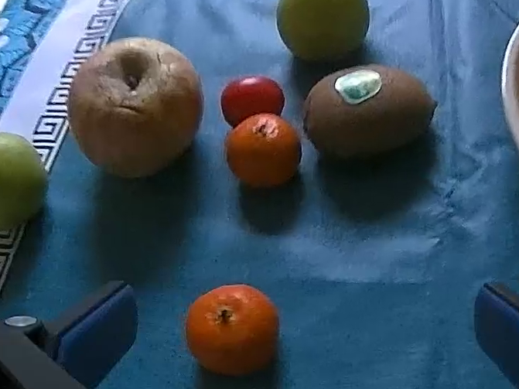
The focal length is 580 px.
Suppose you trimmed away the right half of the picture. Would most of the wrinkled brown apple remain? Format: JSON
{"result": "yes"}

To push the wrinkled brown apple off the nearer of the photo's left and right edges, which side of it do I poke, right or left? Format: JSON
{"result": "right"}

